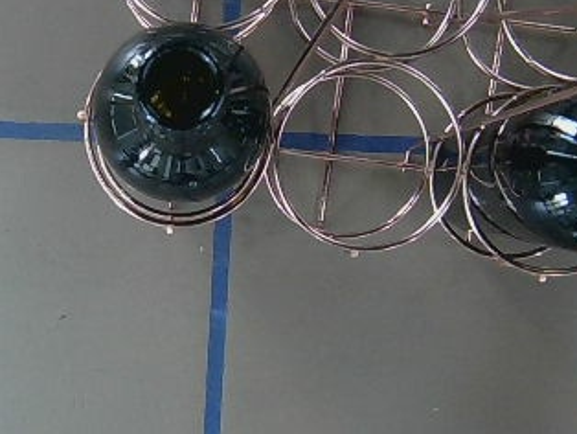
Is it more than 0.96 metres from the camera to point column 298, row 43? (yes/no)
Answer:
No.
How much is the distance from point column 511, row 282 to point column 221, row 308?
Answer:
About 0.173 metres.
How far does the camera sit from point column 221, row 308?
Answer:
About 0.503 metres.
